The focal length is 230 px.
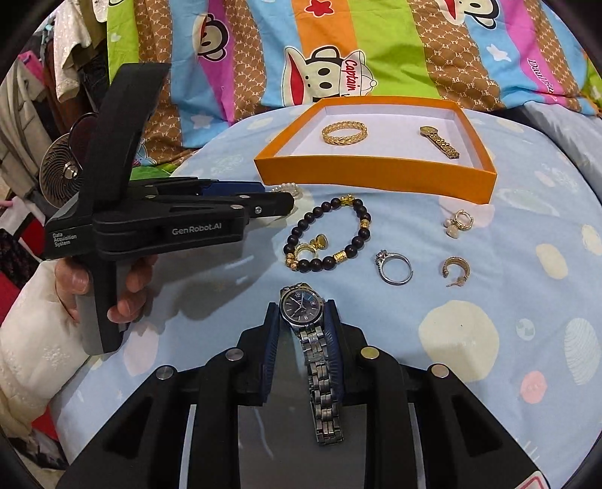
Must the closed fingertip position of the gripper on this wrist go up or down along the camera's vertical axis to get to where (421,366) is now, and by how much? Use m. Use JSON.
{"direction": "down", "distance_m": 0.018}

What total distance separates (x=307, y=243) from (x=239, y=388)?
110 mm

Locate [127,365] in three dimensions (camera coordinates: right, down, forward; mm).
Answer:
(-143, 91, 133)

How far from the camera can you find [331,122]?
0.299 m

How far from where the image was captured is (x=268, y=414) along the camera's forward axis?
0.315 ft

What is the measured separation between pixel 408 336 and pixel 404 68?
53.0cm

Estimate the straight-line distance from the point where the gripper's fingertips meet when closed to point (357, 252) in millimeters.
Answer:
52

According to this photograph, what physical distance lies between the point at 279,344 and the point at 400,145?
0.230 m

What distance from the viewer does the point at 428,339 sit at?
99 mm

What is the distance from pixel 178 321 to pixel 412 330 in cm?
15.4

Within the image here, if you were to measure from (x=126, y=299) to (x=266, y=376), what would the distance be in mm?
127

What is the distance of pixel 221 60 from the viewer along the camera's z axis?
48.5 cm

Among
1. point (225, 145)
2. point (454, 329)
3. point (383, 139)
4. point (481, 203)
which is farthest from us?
point (225, 145)

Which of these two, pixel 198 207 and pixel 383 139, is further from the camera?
pixel 383 139

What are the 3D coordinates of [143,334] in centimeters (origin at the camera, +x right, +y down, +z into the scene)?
(-13.0, 6.6, 15.0)

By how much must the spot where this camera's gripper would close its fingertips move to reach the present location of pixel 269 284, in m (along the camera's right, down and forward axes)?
(-0.023, -0.016, 0.021)

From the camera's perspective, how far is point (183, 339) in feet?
0.455

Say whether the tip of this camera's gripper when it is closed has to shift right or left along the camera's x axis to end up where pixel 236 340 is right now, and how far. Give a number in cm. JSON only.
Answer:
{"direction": "left", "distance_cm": 4.0}

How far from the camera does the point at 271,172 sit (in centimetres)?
20.6

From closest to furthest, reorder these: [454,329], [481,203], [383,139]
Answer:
[454,329] < [481,203] < [383,139]

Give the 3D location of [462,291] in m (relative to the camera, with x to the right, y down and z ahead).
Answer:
(0.090, 0.022, 0.108)

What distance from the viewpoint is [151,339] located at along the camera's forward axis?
14.4 centimetres

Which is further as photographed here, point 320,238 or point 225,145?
point 225,145

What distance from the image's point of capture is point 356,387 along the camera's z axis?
65 mm

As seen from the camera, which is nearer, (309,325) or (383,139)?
(309,325)

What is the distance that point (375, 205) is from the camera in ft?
0.546

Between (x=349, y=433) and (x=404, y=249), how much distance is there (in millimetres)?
110
